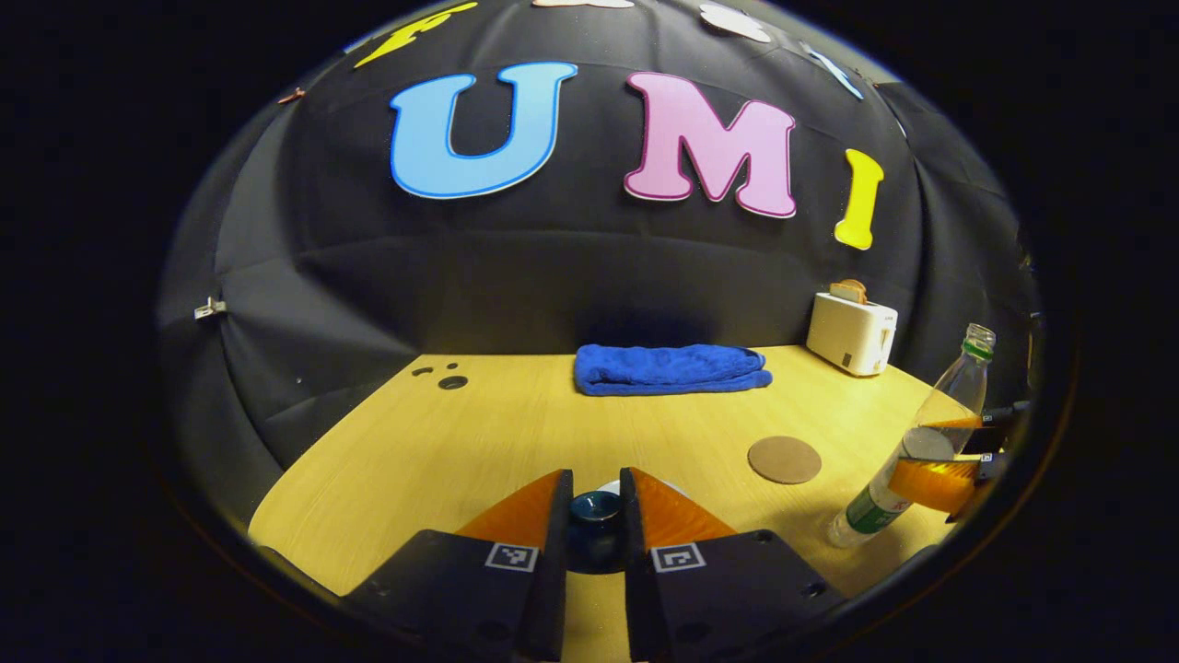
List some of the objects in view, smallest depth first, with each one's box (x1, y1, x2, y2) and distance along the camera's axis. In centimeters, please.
- brown round coaster: [748, 436, 822, 484], 27.7 cm
- pink letter M: [624, 72, 796, 218], 36.5 cm
- blue towel: [574, 344, 773, 396], 50.7 cm

